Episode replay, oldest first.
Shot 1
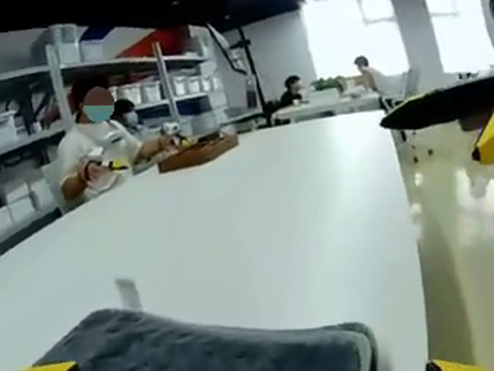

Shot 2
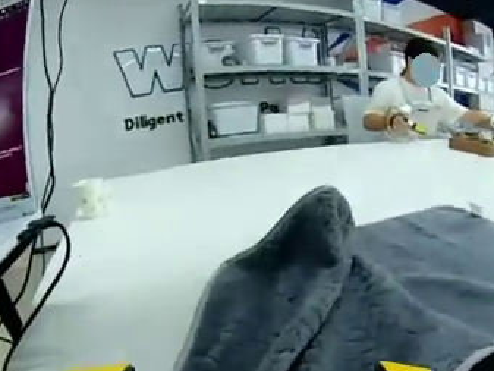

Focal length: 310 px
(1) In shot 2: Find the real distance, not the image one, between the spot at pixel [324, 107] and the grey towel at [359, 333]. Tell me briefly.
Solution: Close to 9.4 feet.
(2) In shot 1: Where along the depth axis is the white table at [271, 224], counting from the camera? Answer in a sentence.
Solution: Its depth is about 1.5 feet.
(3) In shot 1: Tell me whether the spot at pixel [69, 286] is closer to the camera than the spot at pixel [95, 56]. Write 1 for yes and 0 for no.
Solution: 1
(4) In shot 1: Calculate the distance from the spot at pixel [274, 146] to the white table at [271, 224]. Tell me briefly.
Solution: Close to 2.5 feet.
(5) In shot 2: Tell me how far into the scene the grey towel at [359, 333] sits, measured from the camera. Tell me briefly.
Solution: About 0.8 feet from the camera.
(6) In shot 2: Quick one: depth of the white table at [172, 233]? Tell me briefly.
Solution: Somewhere near 1.7 feet.
